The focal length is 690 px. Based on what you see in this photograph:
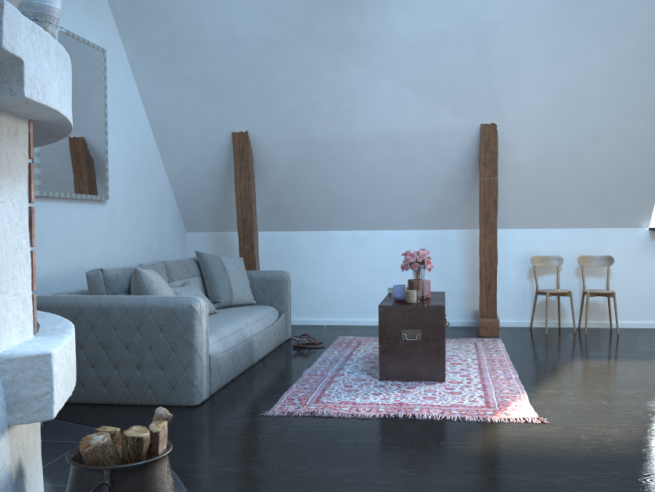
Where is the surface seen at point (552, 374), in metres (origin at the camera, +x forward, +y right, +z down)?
(4.58, 1.50, 0.86)

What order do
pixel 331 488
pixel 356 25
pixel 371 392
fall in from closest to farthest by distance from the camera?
1. pixel 331 488
2. pixel 371 392
3. pixel 356 25

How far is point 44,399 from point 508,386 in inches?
117

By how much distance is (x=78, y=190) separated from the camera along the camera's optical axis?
5.09 metres

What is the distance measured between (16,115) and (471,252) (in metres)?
5.18

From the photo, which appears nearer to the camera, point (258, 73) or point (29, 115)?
point (29, 115)

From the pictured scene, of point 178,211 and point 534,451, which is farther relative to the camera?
point 178,211

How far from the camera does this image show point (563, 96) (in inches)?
223

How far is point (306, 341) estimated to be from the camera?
19.9 feet

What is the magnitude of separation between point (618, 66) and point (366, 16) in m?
2.04

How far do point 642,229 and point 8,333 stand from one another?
5.89 metres

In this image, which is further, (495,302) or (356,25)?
(495,302)

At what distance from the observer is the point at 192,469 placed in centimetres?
293

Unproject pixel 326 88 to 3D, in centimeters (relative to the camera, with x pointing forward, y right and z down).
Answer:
(589, -1, -134)

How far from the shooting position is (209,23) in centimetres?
563

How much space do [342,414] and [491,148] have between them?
3.16 metres

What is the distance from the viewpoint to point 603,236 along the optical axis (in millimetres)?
6545

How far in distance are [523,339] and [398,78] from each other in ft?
8.11

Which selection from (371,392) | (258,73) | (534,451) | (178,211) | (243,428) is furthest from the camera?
(178,211)

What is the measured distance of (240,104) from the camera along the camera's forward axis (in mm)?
6113

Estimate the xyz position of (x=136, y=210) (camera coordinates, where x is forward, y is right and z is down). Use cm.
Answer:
(611, -167, -31)

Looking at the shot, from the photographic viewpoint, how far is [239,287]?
228 inches

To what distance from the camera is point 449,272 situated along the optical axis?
268 inches
